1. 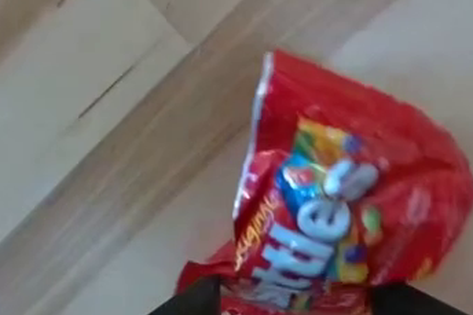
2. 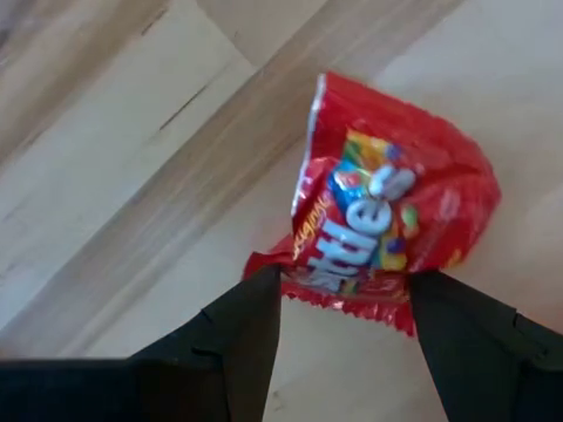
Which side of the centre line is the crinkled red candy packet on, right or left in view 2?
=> right
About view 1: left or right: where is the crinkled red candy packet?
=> right
